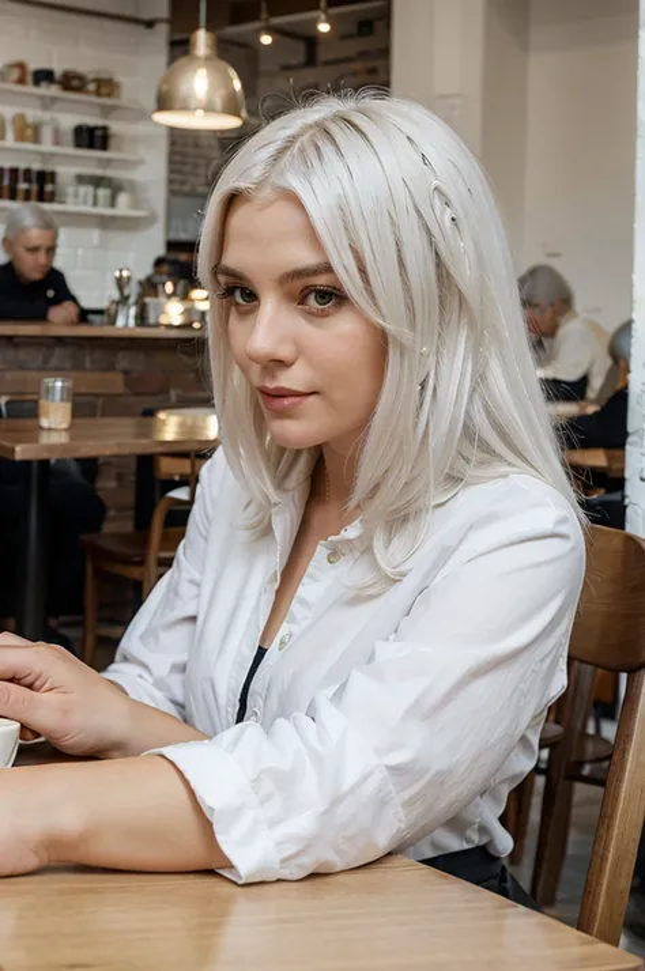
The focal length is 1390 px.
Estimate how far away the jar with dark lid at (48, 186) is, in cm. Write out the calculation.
Opposite edges: (51, 170), (48, 203)
True span ~ 21.7 cm
Apparent span = sqrt((51 - 48)**2 + (203 - 170)**2) = 33 px
Distance from the camera = focal length * true span / apparent span = 1390 * 21.7 / 33 = 914.0 cm
